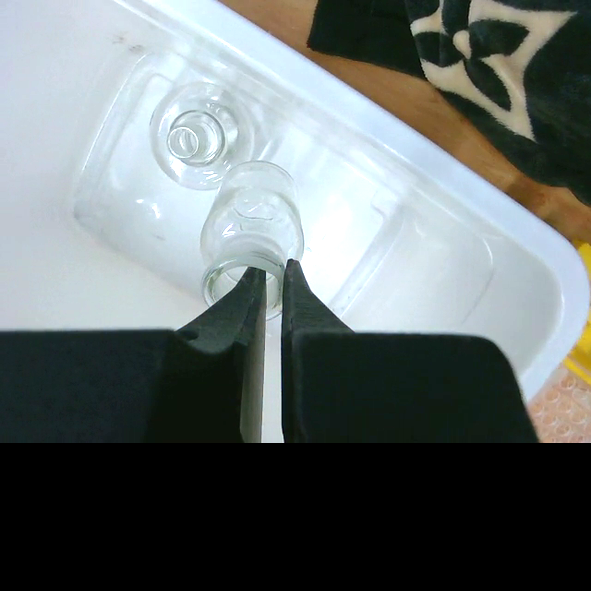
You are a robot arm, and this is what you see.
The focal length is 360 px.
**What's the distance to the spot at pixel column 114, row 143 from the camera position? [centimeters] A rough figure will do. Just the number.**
32

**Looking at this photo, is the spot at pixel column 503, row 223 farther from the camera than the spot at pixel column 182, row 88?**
no

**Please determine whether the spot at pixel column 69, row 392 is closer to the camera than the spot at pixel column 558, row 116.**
yes

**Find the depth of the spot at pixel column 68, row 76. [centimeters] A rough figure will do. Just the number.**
31

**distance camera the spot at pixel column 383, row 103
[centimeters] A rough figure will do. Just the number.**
30

